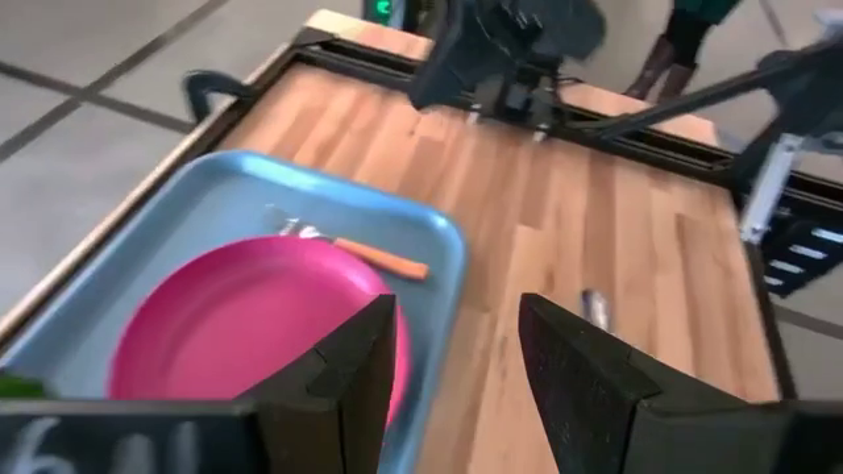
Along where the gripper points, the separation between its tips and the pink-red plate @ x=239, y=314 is 276 mm.
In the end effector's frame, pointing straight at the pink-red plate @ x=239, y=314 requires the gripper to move down.
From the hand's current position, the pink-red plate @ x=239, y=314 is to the left.
